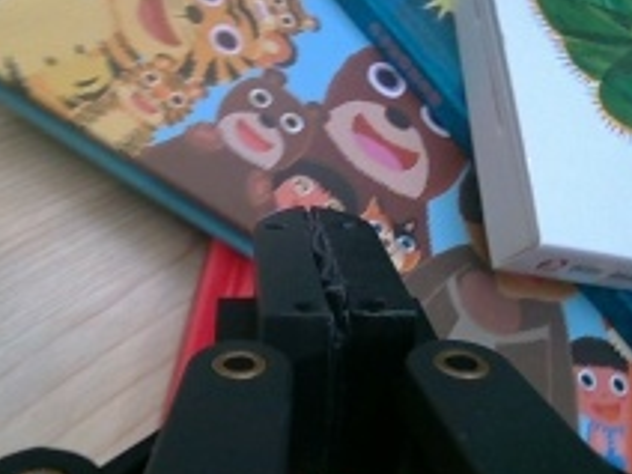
Question: what is distance of point (260, 117) to the camera
Answer: 0.160 meters

Question: At what distance from the camera does point (102, 353) appear?
Answer: 0.142 meters

Question: Does point (129, 135) lie beyond 0.07 meters of the camera? True or false?
Answer: True

